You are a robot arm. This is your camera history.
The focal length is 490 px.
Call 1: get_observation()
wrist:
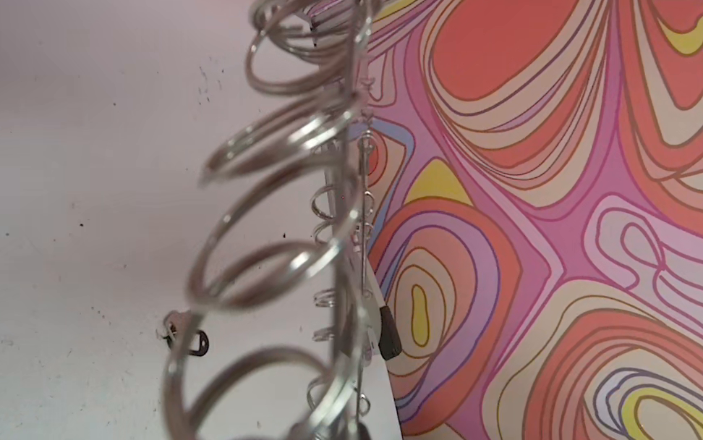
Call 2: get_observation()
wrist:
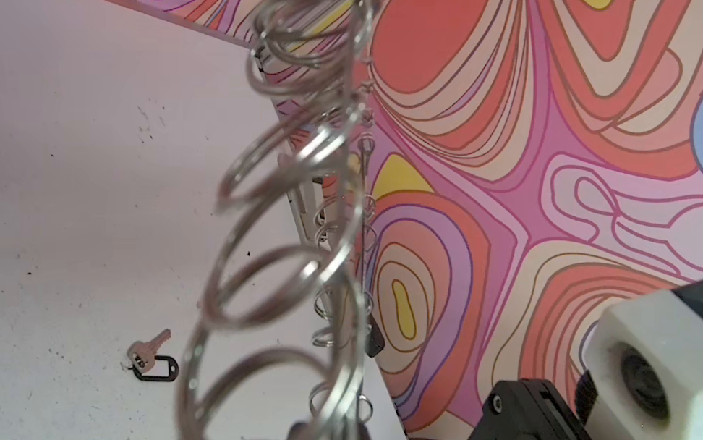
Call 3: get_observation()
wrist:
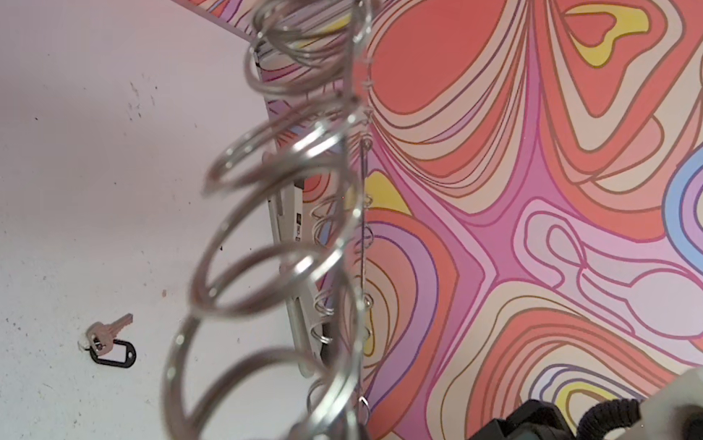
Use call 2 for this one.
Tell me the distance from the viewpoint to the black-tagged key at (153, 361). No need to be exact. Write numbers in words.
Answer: forty-six centimetres
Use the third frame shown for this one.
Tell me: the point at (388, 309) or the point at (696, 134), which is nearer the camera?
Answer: the point at (696, 134)
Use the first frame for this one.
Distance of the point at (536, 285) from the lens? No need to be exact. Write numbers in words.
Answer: seventy-five centimetres
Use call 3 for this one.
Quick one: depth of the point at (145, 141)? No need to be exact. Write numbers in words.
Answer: fifty-five centimetres
